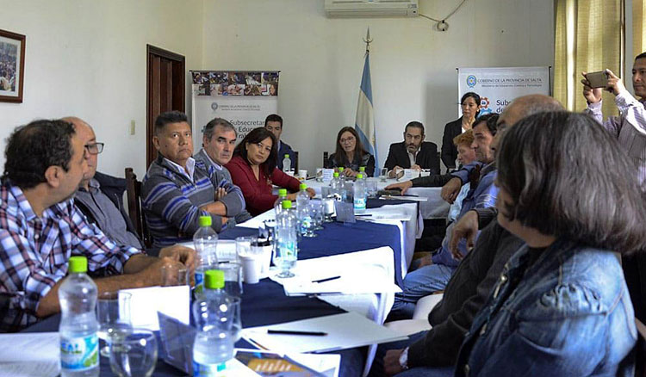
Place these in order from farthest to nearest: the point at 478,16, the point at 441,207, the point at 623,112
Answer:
the point at 478,16, the point at 441,207, the point at 623,112

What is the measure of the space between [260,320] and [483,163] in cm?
220

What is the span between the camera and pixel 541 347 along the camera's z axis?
105 cm

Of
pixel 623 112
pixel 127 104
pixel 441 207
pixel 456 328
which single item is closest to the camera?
pixel 456 328

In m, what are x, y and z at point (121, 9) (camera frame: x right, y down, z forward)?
(-2.02, -1.80, 6.22)

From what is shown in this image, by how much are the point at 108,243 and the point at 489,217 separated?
1.37m

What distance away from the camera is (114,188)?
3.04 m

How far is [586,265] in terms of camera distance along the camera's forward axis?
1.08m

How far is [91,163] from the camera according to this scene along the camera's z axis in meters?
2.04

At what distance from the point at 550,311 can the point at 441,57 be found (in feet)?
24.4

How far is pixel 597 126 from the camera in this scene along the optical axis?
112 centimetres

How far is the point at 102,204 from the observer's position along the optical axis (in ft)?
8.95

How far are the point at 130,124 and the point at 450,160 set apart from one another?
3.58 meters

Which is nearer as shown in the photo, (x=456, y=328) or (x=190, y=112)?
(x=456, y=328)

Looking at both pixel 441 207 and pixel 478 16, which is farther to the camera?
pixel 478 16

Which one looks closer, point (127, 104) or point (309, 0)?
point (127, 104)

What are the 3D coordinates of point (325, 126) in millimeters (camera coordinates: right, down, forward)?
(29, -840, 8469)

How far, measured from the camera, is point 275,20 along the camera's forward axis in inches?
330

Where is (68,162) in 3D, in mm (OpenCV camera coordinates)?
(-728, -75, 1776)

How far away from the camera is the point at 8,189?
1.72m

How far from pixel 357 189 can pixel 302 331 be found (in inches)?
97.7

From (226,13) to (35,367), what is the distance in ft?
25.8

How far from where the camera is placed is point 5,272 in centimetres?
159
